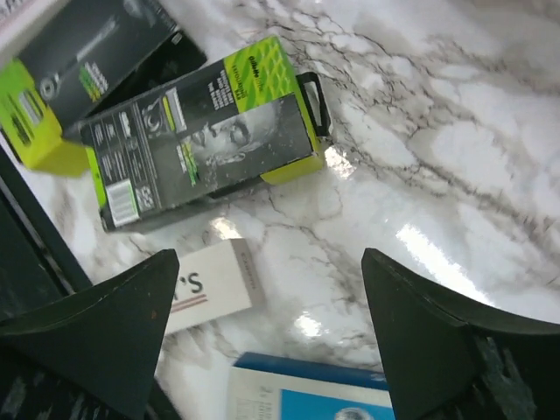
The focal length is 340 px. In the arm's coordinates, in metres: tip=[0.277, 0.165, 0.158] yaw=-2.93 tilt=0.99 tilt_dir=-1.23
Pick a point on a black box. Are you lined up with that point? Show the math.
Black box: at (210, 144)
Spot straight below the gripper: (308, 252)
Offset right in the image ≈ -0.065 m
Offset up in the image ≈ 0.082 m
Image right, in the arm's axes = (cos(yaw), sin(yaw)) = (cos(-2.93), sin(-2.93)) = (-0.978, -0.210)
Image up, in the arm's axes = (-sin(yaw), cos(yaw)) = (0.210, -0.978)
Move = offset right × image right + offset up × image up = -0.065 × (-0.978, -0.210) + 0.082 × (0.210, -0.978) = (0.081, -0.067) m
Target = tip + move = (0.277, 0.165) + (0.081, -0.067) = (0.358, 0.098) m
Distance to move = √(0.081² + (-0.067)²) = 0.105 m
Lined up (within 0.02 m)? 0.105 ≥ 0.02, so no
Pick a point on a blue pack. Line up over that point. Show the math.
Blue pack: at (306, 390)
Spot straight below the gripper: (308, 252)
Offset right in the image ≈ 0.000 m
Offset up in the image ≈ -0.099 m
Image right, in the arm's axes = (cos(yaw), sin(yaw)) = (cos(-2.93), sin(-2.93)) = (-0.978, -0.210)
Image up, in the arm's axes = (-sin(yaw), cos(yaw)) = (0.210, -0.978)
Move = offset right × image right + offset up × image up = 0.000 × (-0.978, -0.210) + (-0.099) × (0.210, -0.978) = (-0.021, 0.097) m
Target = tip + move = (0.277, 0.165) + (-0.021, 0.097) = (0.256, 0.262) m
Distance to move = √((-0.021)² + 0.097²) = 0.099 m
Lined up before moving (within 0.02 m)? 0.099 ≥ 0.02, so no
